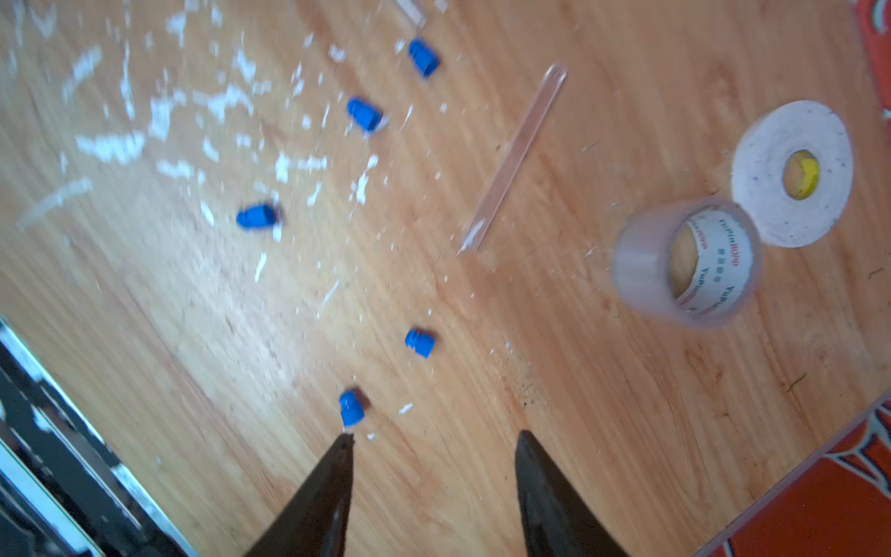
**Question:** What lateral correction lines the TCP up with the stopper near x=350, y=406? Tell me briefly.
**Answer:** Estimate: 6.6 cm to the left.

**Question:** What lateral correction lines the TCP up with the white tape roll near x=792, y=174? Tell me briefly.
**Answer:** Estimate: 33.2 cm to the right.

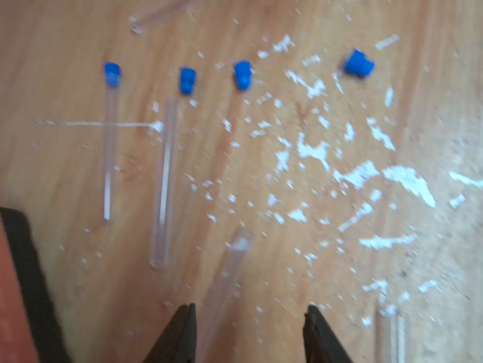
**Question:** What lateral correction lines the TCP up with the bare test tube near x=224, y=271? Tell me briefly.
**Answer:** Estimate: 2.3 cm to the left.

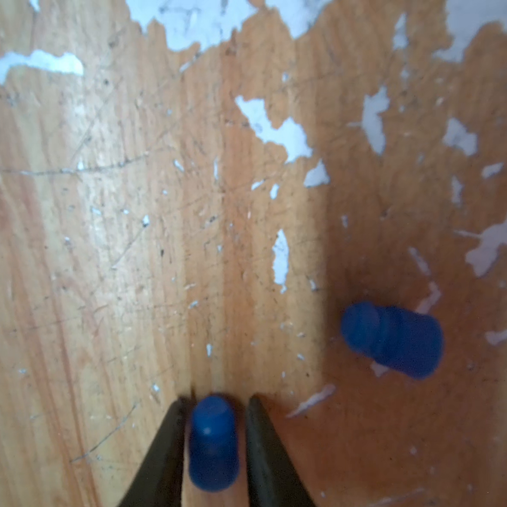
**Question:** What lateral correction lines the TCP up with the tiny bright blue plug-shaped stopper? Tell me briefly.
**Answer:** Estimate: 0.1 cm to the left.

